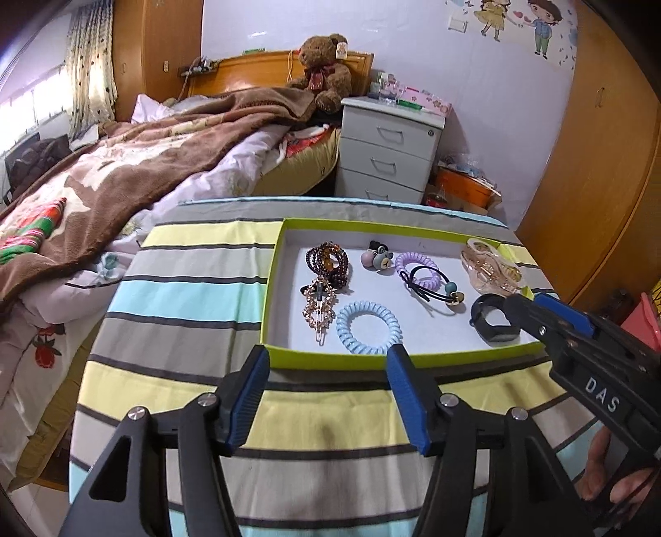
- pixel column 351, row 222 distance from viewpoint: 10.3 in
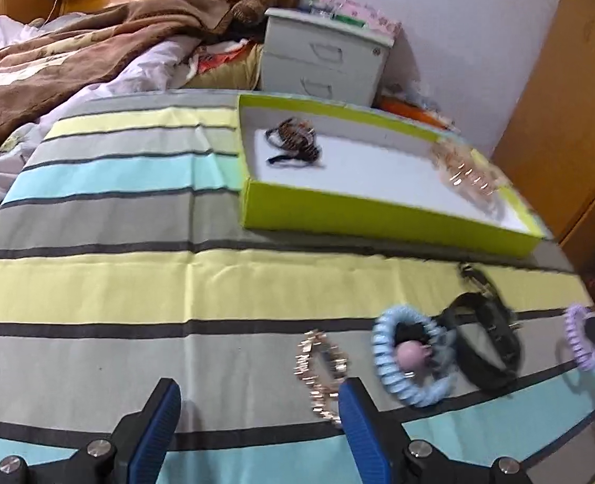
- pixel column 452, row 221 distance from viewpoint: 8.2 in
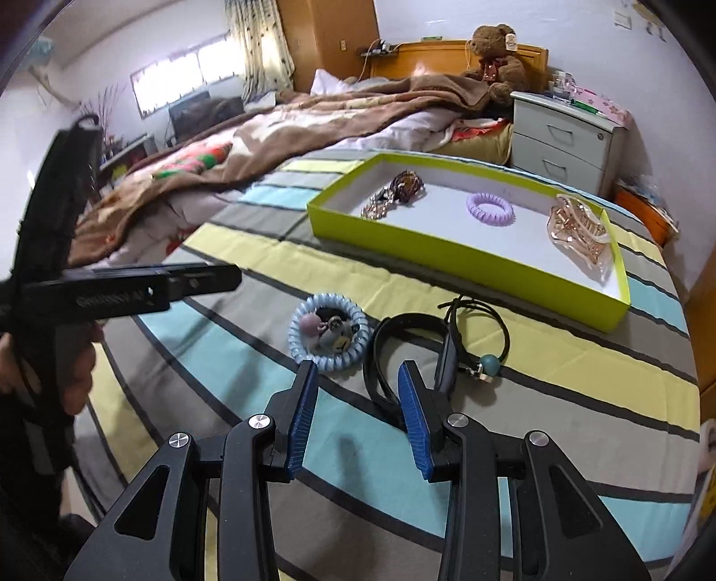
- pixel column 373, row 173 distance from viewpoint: 12.1 in
